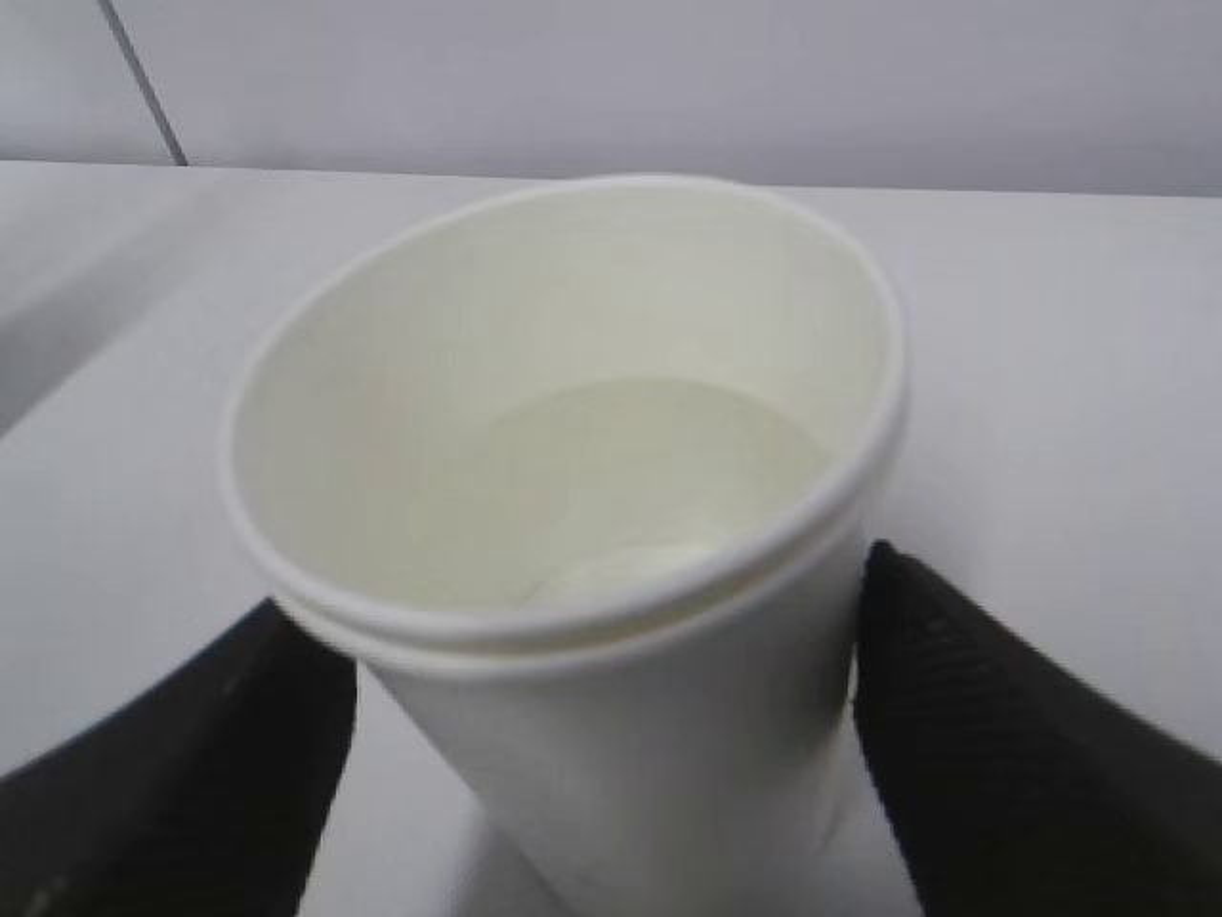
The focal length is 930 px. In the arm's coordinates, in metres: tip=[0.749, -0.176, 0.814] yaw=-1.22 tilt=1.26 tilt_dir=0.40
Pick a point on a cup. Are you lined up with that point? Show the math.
Cup: at (575, 554)
Where the gripper would land, going straight down: (652, 800)
Offset right in the image: about -0.009 m
Offset up in the image: about 0.032 m
Image right, in the arm's axes = (cos(yaw), sin(yaw)) = (cos(-1.22), sin(-1.22)) = (0.344, -0.939)
Image up, in the arm's axes = (-sin(yaw), cos(yaw)) = (0.939, 0.344)
Move = offset right * image right + offset up * image up = -0.009 * (0.344, -0.939) + 0.032 * (0.939, 0.344) = (0.027, 0.019) m
Goal = tip + move = (0.749, -0.176) + (0.027, 0.019) = (0.776, -0.157) m
Distance to move = sqrt(0.027^2 + 0.019^2) = 0.033 m
Lined up (within 0.02 m)? 0.033 >= 0.02, so no
